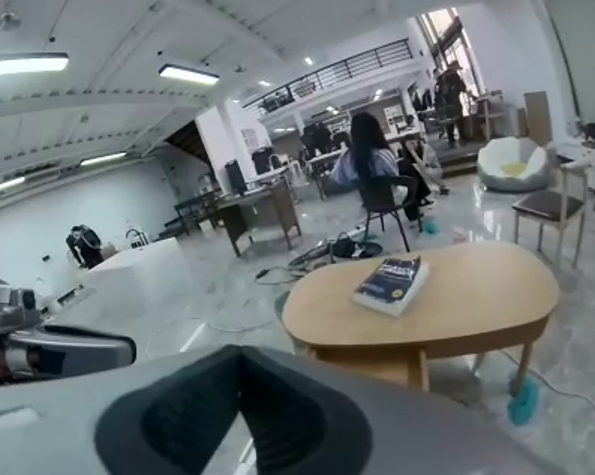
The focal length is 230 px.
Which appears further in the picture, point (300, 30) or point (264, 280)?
point (300, 30)

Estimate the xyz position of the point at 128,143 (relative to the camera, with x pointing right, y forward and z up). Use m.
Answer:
(-3.636, 3.862, 2.148)

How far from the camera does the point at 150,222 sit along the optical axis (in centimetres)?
474.3

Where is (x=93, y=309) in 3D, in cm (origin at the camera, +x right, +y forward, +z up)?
(-302.6, 247.2, -114.7)

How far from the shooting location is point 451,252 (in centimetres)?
92.3

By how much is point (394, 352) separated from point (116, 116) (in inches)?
190.13

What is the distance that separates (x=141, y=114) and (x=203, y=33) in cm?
226.5

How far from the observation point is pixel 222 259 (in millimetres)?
2913

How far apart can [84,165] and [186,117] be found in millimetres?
2709

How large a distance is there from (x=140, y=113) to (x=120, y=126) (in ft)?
1.800

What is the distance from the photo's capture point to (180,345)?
1475mm

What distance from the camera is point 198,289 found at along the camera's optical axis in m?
2.278

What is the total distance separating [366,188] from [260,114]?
18.141 feet

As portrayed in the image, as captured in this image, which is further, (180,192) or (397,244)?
(180,192)

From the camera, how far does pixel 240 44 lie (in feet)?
8.992

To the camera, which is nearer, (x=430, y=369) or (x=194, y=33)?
(x=430, y=369)

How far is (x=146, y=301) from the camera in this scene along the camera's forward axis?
80.85 inches

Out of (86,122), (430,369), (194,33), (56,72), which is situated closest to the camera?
(430,369)

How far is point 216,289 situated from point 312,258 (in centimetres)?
102.0

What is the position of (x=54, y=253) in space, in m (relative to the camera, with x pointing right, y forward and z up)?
(-5.136, 3.120, -0.389)

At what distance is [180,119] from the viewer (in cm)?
435.0

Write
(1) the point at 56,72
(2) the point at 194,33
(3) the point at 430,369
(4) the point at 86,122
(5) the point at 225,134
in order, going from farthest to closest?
(5) the point at 225,134, (4) the point at 86,122, (2) the point at 194,33, (1) the point at 56,72, (3) the point at 430,369

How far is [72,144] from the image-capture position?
2.722 metres
